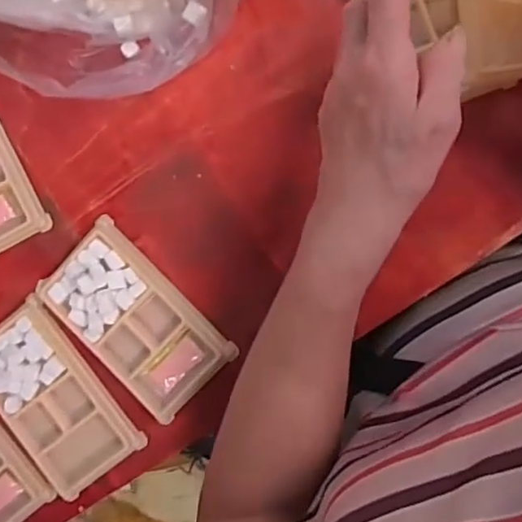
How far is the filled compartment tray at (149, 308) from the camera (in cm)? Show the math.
Edges: (70, 253), (202, 387)
Real size ≈ 13.5 cm
Apparent size = √((202 − 70)² + (387 − 253)²) = 188 px
Focal length ≈ 590 px
Depth = focal length × real size / apparent size = 590 × 13.5 / 188 = 42.4 cm
